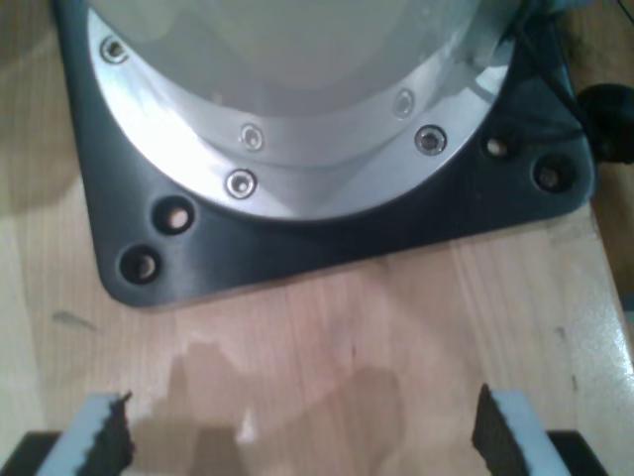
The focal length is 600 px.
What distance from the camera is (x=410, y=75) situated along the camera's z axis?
0.455 feet

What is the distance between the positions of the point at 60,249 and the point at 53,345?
29 millimetres

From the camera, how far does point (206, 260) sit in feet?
0.582

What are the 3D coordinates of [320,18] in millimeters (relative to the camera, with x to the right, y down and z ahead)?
(0, -38, 102)

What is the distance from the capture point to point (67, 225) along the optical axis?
0.605 ft

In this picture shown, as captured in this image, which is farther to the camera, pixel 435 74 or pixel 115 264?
pixel 115 264

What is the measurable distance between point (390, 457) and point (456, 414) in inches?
0.88

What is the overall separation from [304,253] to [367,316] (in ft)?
0.086

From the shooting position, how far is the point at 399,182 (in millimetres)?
166

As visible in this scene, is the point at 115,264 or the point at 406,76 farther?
the point at 115,264

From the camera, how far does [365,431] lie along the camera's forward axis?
173 millimetres

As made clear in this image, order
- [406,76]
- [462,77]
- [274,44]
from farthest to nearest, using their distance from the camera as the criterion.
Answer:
[462,77], [406,76], [274,44]

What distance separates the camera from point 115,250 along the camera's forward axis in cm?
17.8

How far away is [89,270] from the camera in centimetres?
18.3

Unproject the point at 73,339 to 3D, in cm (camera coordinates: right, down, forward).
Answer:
(-7.2, 2.9, 18.0)

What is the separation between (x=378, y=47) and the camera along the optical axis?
11.5 centimetres

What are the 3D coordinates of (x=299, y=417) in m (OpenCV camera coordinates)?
(-0.005, 0.050, 0.174)

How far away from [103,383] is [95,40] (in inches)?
3.90

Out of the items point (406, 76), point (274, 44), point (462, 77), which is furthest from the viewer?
point (462, 77)

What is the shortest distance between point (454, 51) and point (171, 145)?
8.0cm

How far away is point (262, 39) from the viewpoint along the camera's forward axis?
0.350 feet

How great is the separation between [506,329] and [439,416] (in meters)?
0.031
